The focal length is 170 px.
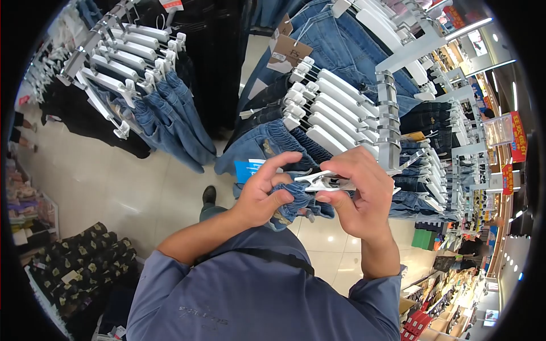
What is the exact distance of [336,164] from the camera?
0.17 m

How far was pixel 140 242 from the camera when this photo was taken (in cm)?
114.6

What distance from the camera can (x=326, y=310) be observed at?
0.20 meters

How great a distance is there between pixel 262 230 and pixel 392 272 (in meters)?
0.31

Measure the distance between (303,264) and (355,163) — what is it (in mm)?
292

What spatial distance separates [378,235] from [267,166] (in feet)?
0.57

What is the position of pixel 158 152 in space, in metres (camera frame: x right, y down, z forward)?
(-0.835, -0.168, 1.104)

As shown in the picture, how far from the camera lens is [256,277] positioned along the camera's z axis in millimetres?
254

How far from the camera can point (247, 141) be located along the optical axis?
0.42 meters

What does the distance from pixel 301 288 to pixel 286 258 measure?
9.4 centimetres

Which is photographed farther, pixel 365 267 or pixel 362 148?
pixel 365 267

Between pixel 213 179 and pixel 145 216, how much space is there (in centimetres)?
68.5

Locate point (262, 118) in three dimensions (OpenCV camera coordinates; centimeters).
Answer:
(-1.5, -11.6, 35.0)

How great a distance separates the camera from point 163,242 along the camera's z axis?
29.6cm

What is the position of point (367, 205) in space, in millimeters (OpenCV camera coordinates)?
(102, 32, 161)

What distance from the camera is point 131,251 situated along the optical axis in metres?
0.81

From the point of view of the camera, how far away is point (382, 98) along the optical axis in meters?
0.24

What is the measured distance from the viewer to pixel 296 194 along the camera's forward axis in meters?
0.22

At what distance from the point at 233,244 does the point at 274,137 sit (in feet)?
0.79

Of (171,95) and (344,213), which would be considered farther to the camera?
(171,95)
